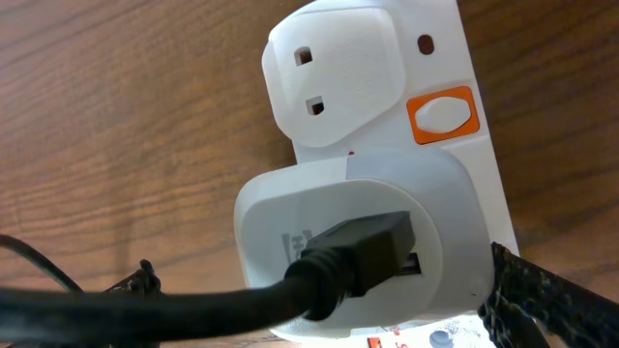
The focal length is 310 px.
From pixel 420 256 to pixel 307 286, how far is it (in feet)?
0.135

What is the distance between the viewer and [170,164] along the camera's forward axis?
0.171 meters

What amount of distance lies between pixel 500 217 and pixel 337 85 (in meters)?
0.068

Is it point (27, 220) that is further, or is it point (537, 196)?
point (27, 220)

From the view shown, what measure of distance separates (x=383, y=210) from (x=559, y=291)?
1.53 inches

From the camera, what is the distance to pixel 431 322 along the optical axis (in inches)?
3.08

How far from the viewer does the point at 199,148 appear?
164mm

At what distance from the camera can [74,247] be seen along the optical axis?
0.201m

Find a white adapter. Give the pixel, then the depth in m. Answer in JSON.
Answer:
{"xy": [309, 205], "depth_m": 0.080}

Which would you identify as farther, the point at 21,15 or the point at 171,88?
the point at 21,15

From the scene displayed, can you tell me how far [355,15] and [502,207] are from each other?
0.257 ft

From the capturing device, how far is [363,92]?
0.104 m

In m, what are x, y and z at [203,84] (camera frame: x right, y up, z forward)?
(-0.053, 0.045, 0.160)

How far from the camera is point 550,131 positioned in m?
0.110

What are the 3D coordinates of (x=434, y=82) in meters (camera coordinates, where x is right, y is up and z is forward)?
(0.041, 0.028, 0.099)

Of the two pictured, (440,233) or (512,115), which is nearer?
(440,233)

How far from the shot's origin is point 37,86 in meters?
0.205

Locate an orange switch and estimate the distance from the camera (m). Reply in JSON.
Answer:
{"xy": [442, 114], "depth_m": 0.099}

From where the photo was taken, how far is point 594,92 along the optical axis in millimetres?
106
